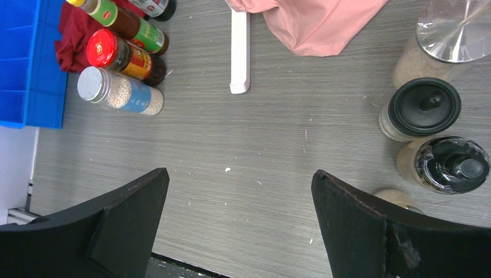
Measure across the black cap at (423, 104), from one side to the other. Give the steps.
Real span ≈ 6.1 cm
Edges: (419, 78), (429, 135)
Apparent span = √((429 - 419)² + (135 - 78)²) = 58 px
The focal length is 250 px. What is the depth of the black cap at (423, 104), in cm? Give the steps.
Distance from the camera = focal length × real span / apparent span = 250 × 6.1 / 58 = 26.3 cm
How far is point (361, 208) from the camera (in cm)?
8.5
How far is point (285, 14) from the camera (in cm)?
36.7
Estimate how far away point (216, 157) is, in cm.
47.2
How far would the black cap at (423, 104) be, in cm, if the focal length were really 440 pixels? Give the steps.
Distance from the camera = focal length × real span / apparent span = 440 × 6.1 / 58 = 46.3 cm
